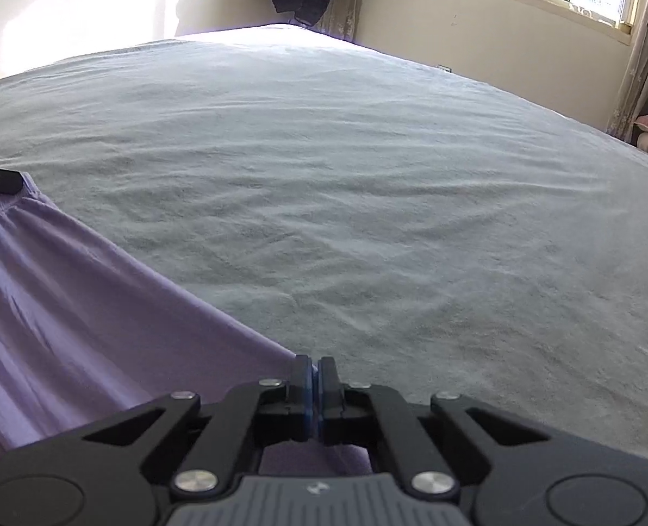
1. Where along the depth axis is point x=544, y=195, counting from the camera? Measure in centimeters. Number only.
45.0
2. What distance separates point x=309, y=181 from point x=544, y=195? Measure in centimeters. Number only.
30.1
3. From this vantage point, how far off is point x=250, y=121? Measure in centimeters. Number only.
48.9
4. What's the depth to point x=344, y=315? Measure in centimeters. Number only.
24.1
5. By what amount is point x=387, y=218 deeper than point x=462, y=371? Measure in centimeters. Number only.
12.5
